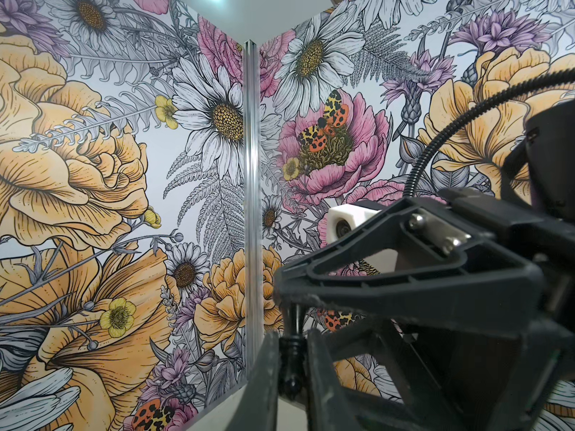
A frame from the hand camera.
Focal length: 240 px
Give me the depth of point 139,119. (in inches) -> It's roughly 20.3 in from the lens.
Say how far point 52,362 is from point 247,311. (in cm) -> Roughly 42.5 cm.
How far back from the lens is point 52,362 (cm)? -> Looks like 39.8 cm.
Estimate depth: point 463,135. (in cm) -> Somewhere near 45.7 cm.
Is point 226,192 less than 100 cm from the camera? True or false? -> true
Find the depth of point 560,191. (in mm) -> Close to 121 mm.
